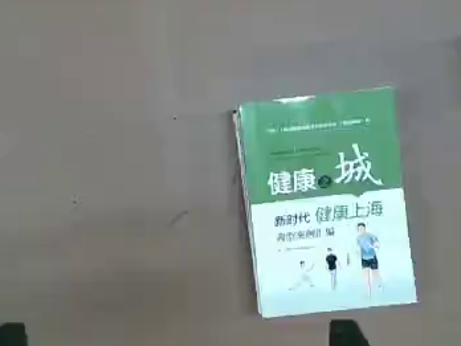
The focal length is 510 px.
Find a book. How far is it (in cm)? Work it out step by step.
Position in the image: (319, 155)
Endpoints: (312, 96), (336, 311)
Apparent size = sqrt((336 - 312)^2 + (311 - 96)^2) = 216 px
Actual size: about 23.9 cm
Distance from the camera = focal length * actual size / apparent size = 510 * 23.9 / 216 = 56.4 cm
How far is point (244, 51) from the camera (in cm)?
61.4
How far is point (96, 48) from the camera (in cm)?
61.5
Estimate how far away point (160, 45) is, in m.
0.615
